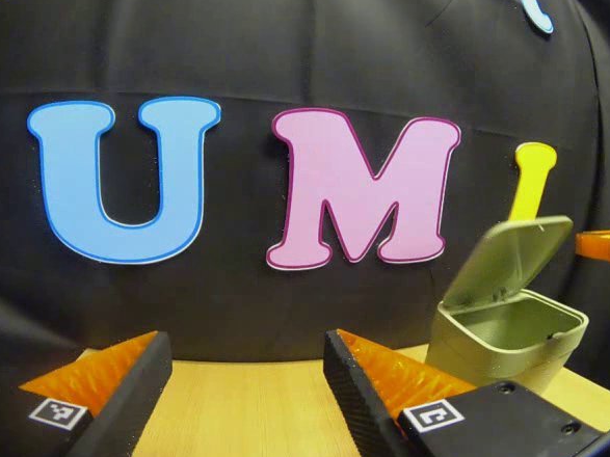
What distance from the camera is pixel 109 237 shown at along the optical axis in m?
0.47

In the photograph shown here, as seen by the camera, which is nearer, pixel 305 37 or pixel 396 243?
pixel 305 37

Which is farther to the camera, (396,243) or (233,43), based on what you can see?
(396,243)

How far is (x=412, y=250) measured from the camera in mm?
599

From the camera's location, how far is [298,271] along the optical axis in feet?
1.88

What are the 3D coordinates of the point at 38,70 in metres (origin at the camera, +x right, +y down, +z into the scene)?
(-0.436, -0.292, 0.359)

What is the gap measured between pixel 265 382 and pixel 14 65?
848 mm

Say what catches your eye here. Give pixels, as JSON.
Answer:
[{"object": "pale green bin", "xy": [506, 334]}, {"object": "wooden table", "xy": [242, 448]}]

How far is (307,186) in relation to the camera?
1.739 ft

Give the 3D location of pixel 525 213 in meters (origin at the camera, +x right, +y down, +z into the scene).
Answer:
(0.502, -0.018, 0.632)

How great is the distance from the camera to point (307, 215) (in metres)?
0.54

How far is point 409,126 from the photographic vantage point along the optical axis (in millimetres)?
541

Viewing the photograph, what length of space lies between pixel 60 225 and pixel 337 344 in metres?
0.52

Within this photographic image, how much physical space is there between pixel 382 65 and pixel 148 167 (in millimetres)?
444

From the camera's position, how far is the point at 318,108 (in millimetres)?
502

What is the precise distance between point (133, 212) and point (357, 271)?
1.326 feet

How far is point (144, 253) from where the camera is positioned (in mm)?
492
